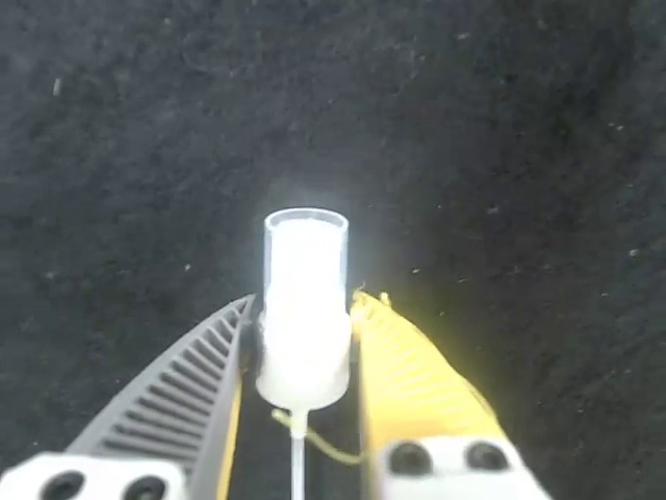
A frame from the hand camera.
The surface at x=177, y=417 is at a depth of 9 cm.
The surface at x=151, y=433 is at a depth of 8 cm.
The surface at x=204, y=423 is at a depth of 9 cm.
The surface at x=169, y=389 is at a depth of 9 cm.
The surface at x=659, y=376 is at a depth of 13 cm.
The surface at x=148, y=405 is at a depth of 9 cm.
